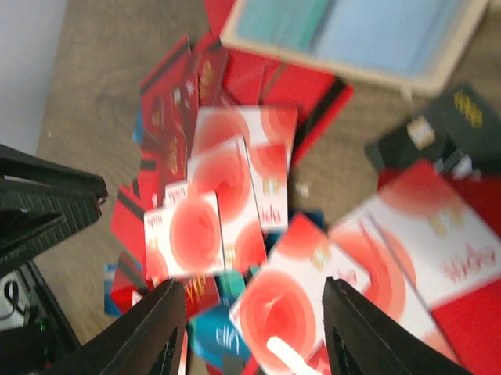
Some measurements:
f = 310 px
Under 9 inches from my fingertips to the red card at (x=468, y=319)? Yes
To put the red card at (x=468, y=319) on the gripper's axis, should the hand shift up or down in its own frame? Down
